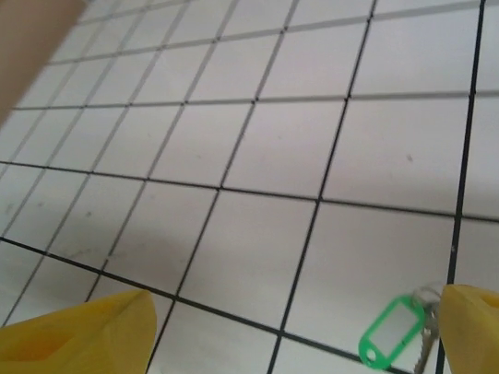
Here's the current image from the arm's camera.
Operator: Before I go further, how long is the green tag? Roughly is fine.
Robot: around 5 cm
